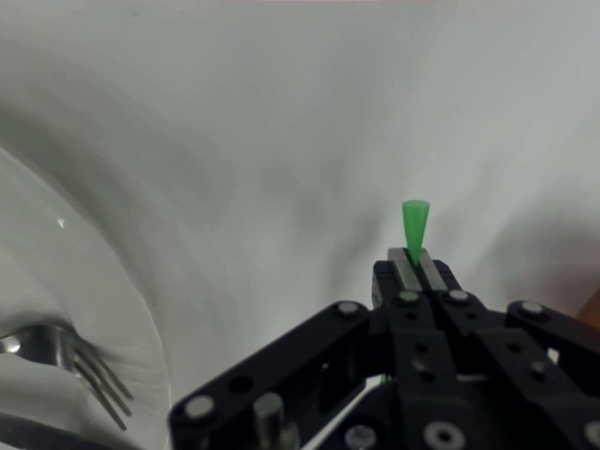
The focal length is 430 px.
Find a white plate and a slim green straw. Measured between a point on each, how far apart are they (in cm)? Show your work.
White plate: at (26, 266), depth ≈ 16.7 cm
Slim green straw: at (415, 207), depth ≈ 15.3 cm
Offset in the image plane ≈ 15.1 cm
Depth offset = 16.7 − 15.3 = 1.4 cm
Distance = √(offset in the image plane² + depth offset²) = √(15.1² + 1.4²) = 15.2 cm
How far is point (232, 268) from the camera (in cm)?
18.7
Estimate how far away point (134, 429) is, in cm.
18.6
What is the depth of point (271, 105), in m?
0.16
